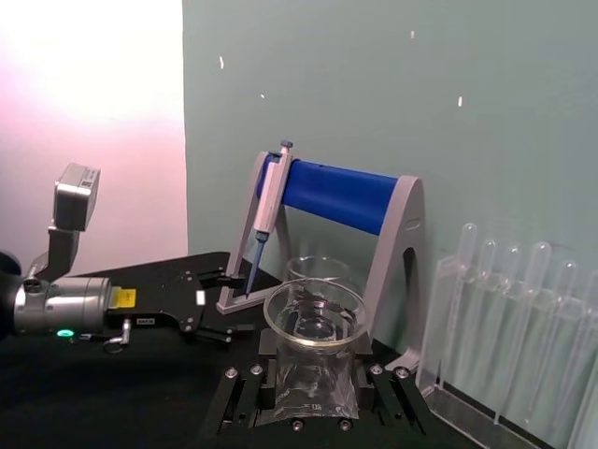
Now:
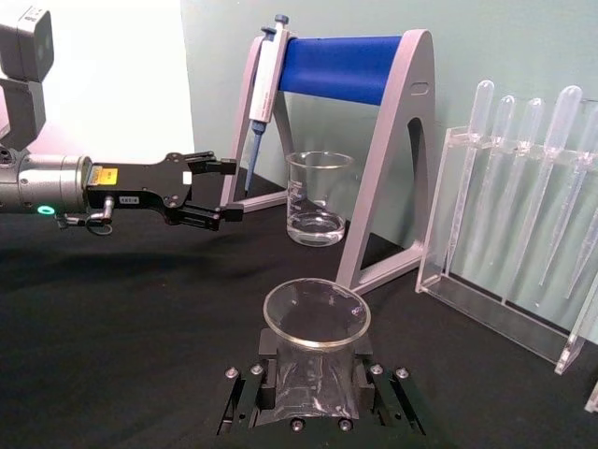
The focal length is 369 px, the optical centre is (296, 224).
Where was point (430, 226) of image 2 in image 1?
[425, 341]
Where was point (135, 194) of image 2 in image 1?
[151, 316]
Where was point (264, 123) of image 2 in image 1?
[267, 234]
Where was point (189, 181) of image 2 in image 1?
[202, 302]
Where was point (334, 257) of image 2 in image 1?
hidden
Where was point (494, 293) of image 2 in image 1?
[486, 405]
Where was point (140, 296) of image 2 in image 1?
[145, 412]
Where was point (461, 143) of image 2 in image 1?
[450, 274]
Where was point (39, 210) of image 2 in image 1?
[59, 333]
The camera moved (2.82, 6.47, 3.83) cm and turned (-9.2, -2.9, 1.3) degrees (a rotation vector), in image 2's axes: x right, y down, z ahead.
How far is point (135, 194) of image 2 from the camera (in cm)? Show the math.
Match in image 1: (151, 316)
Lens distortion: small
Without the rotation = (151, 316) rotated by (9.2, 2.9, -1.3) degrees = (177, 257)
Shift in y = 257 - 194 = 63 px
Pixels from centre = 257 - 224 = 33 px
Depth = (focal length × move down - pixels from centre × move ahead) / shift = (369 × 6.47 - 33 × 3.83) / 63 = (2387.43 - 126.39) / 63 = 2261.04 / 63 = 35.9 cm
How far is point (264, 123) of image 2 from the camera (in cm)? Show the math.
Match in image 1: (267, 234)
Lens distortion: small
Without the rotation = (267, 234) rotated by (9.2, 2.9, -1.3) degrees = (285, 175)
Shift in y = 175 - 123 = 52 px
Pixels from centre = 175 - 224 = -49 px
Depth = (focal length × move down - pixels from centre × move ahead) / shift = (369 × 6.47 - (-49) × 3.83) / 52 = (2387.43 - (-187.67)) / 52 = 2575.1 / 52 = 49.5 cm
